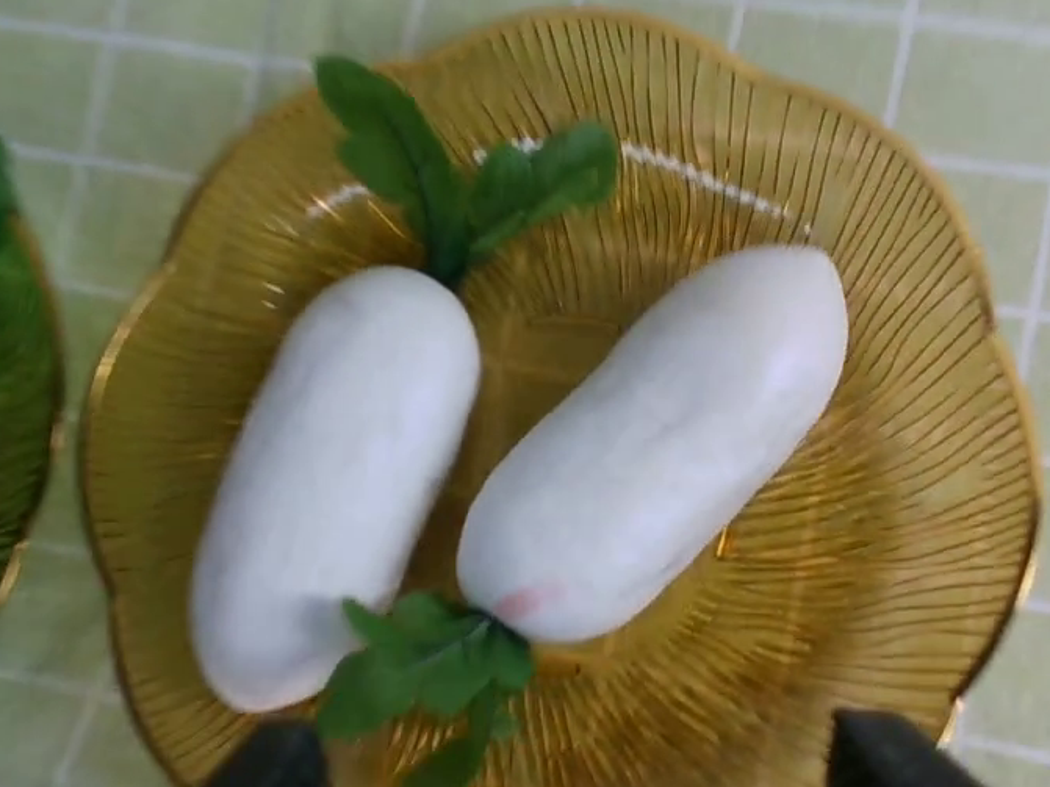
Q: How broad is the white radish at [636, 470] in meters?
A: 0.049 m
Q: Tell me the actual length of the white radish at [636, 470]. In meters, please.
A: 0.119 m
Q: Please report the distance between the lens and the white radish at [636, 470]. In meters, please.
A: 0.333 m
